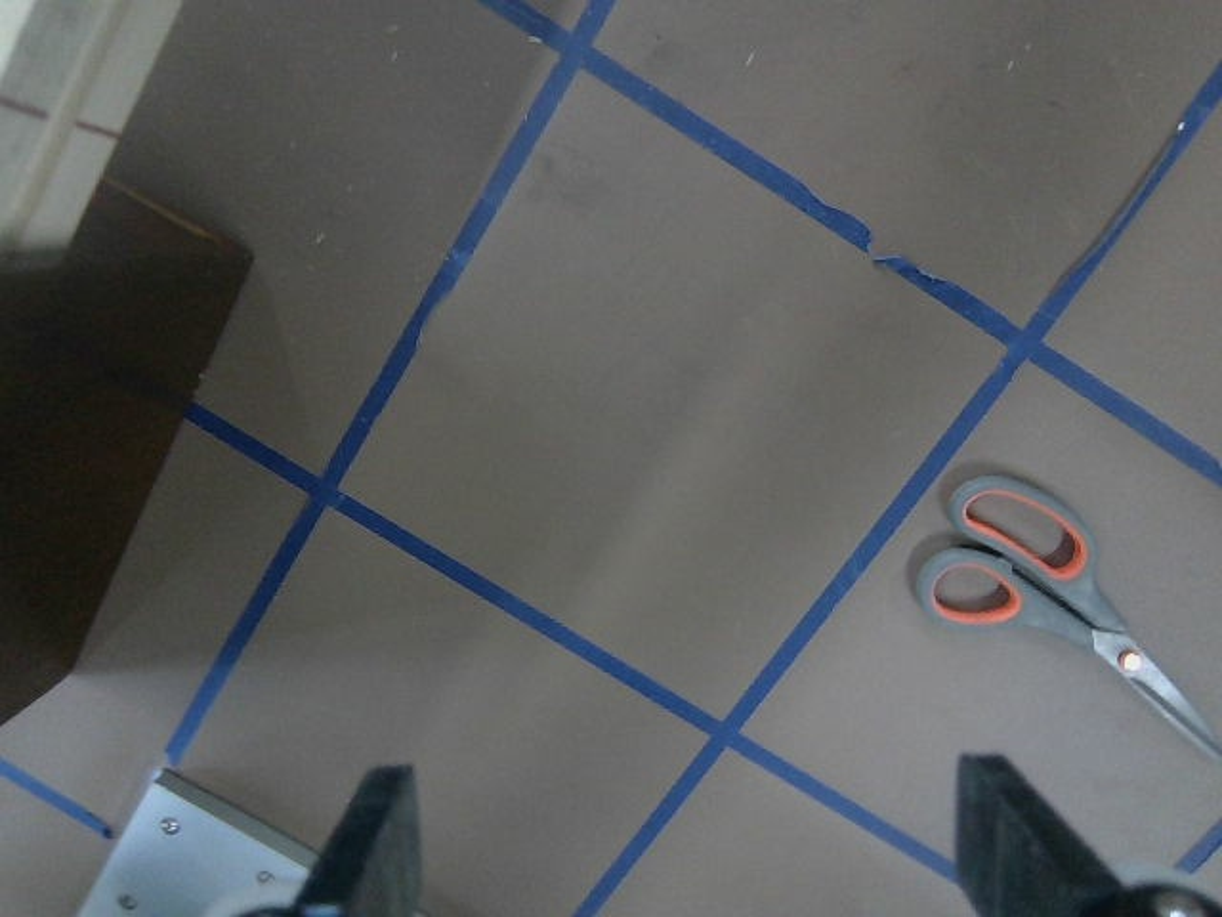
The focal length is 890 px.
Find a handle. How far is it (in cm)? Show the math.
Pixel: (1062, 572)
Edges: (1029, 574), (1072, 511)
Size in the image = √((1072 - 1029)² + (574 - 511)²) = 76 px
Physical size ≈ 3.5 cm
Depth = focal length · physical size / size in the image = 890 · 3.5 / 76 = 41.0 cm
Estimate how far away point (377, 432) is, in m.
0.432
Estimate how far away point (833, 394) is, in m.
0.411
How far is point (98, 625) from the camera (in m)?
0.469
